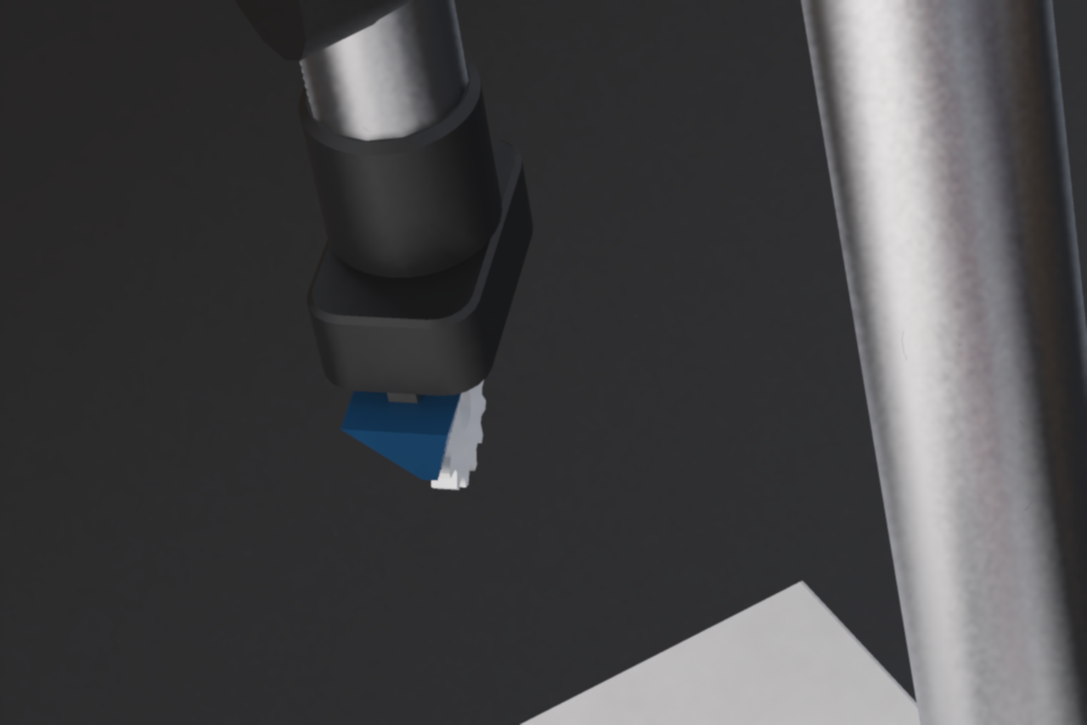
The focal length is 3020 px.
<question>Estimate depth: the spot at pixel x=611, y=110. No need to be exact.</question>
<answer>2.9 m</answer>
<question>How far into the scene is the spot at pixel x=1084, y=32, counting from the camera? No need to be exact.</question>
<answer>2.8 m</answer>
<question>what depth is the spot at pixel x=426, y=637 at
No need to be exact.</question>
<answer>2.3 m</answer>
<question>Distance from camera: which is greater, the spot at pixel x=686, y=47 or the spot at pixel x=488, y=424?</question>
<answer>the spot at pixel x=686, y=47</answer>
<question>Range to the spot at pixel x=509, y=344? No need to be exact.</question>
<answer>2.6 m</answer>
<question>The spot at pixel x=554, y=111 — depth? No need to be exact.</question>
<answer>2.9 m</answer>
